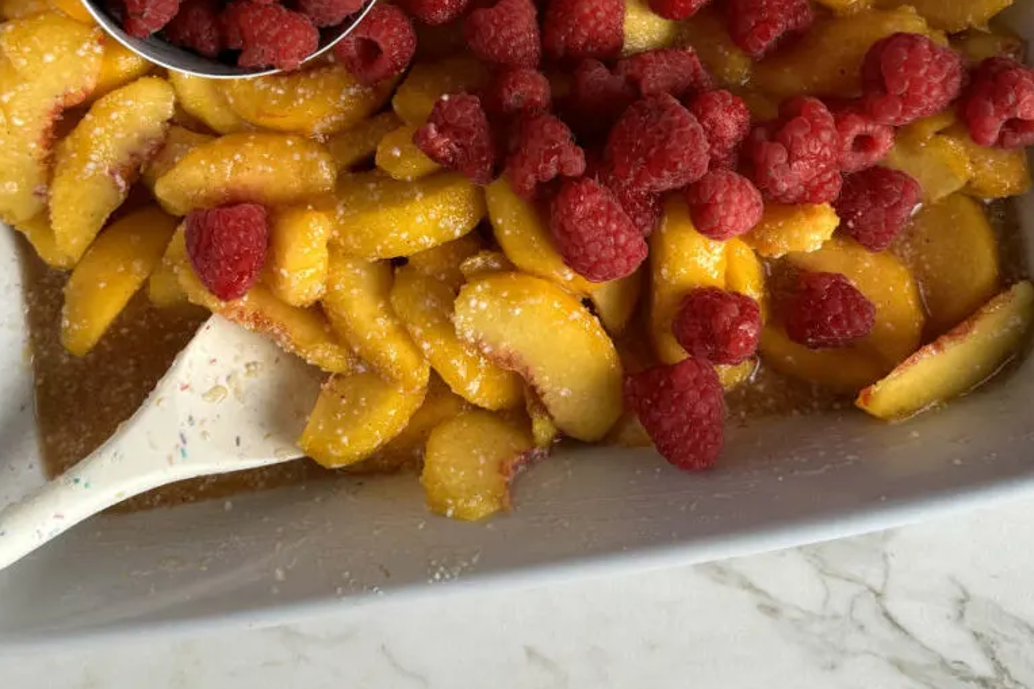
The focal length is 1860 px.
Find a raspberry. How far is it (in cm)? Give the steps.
Pixel: (680, 410)
Edges: (655, 366), (709, 464)
Size in the image = √((709 − 655)² + (464 − 366)²) = 112 px
Actual size ≈ 2.8 cm
Distance = focal length × actual size ÷ size in the image = 1860 × 2.8 ÷ 112 = 46.5 cm
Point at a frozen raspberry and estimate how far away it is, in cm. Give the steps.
Pixel: (594, 232)
Edges: (562, 183), (628, 275)
Size in the image = √((628 − 562)² + (275 − 183)²) = 113 px
Actual size ≈ 2.7 cm
Distance = focal length × actual size ÷ size in the image = 1860 × 2.7 ÷ 113 = 44.4 cm
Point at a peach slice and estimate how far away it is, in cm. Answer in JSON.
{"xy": [18, 110], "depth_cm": 48.0}
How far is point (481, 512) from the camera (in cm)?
47.1
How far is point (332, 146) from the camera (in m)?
0.49
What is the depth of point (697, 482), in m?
0.47
